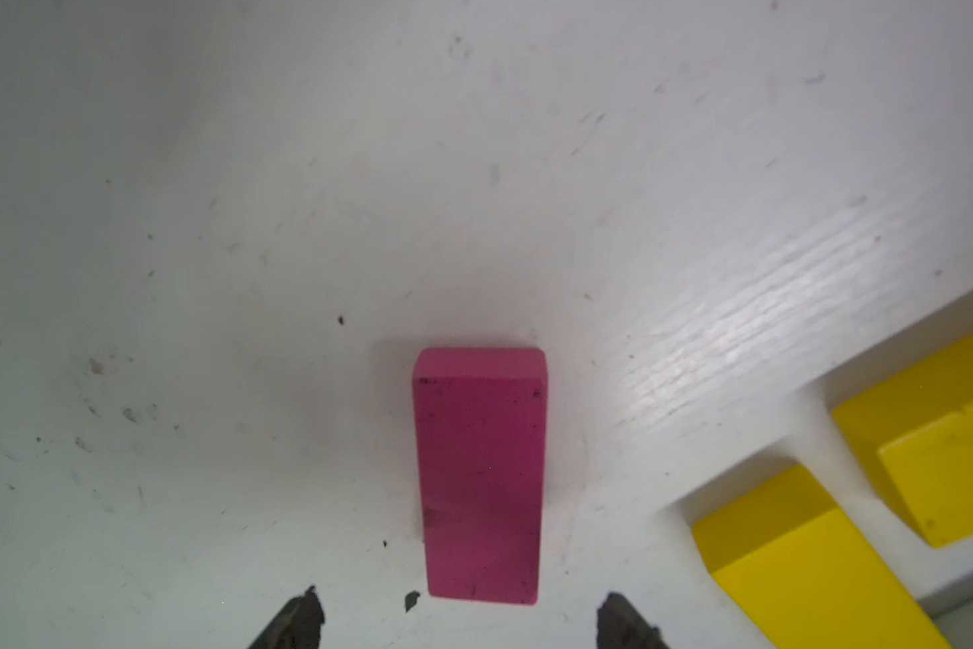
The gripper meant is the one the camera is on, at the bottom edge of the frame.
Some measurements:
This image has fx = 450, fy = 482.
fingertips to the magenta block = 0.00 metres to the right, 0.02 metres up and 0.02 metres forward
